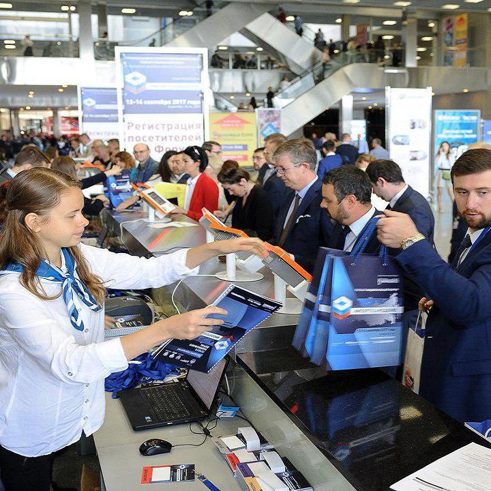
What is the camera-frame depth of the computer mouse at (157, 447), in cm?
229.7
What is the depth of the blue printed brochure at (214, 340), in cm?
188.6
